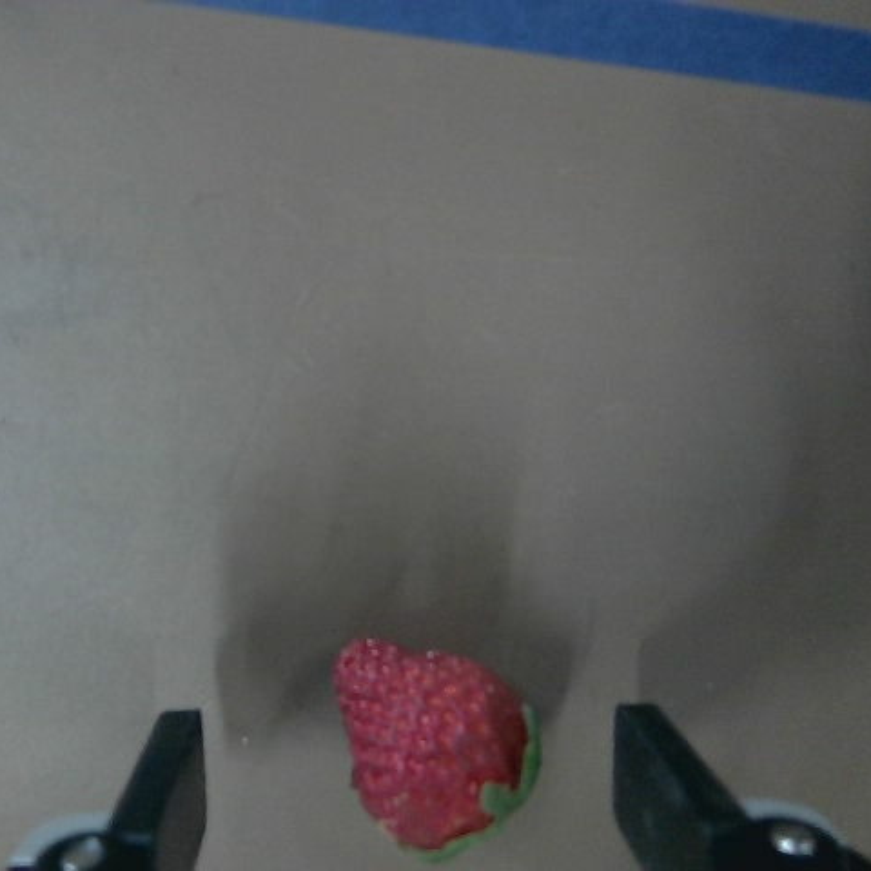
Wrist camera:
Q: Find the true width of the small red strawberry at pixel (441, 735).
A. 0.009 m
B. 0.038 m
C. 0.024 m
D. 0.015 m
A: B. 0.038 m
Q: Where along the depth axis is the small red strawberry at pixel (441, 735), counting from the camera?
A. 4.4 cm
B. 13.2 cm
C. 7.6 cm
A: B. 13.2 cm
